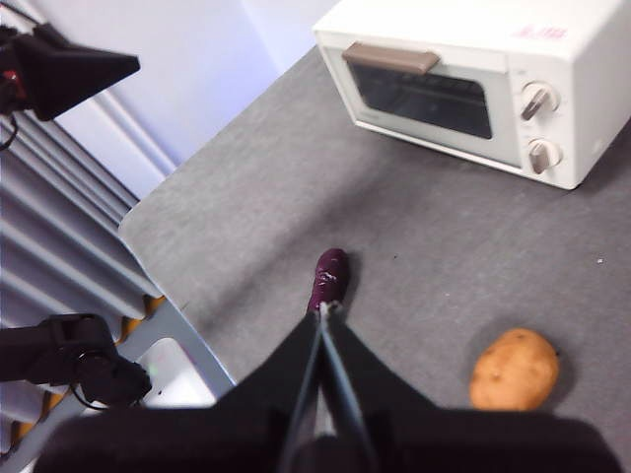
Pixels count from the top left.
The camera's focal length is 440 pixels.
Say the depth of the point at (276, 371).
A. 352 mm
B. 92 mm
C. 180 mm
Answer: B.
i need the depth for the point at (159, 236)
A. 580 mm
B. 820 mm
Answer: B.
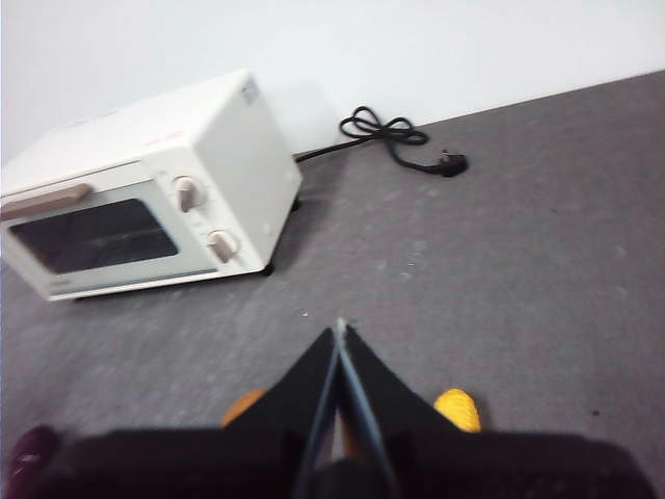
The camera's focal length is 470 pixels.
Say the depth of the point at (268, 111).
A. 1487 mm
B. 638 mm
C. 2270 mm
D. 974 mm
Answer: B.
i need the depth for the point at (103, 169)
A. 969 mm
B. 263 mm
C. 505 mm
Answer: C.
